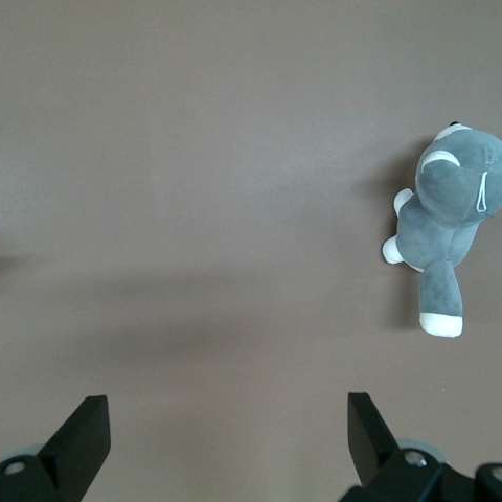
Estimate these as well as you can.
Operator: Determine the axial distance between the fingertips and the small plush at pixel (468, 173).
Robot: 31 cm
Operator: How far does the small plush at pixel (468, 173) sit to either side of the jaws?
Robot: right by 26 cm
